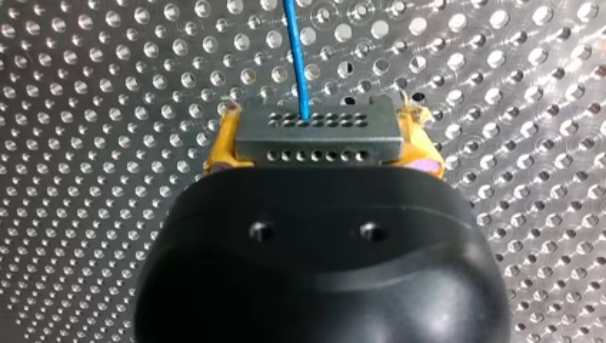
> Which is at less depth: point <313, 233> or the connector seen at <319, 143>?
Point <313, 233>
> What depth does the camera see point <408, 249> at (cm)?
7.4 cm
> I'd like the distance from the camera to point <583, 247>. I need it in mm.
270 mm
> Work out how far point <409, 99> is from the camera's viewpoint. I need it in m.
0.249 m
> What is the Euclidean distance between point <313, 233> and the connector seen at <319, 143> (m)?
0.047 m
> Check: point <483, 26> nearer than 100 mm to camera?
No
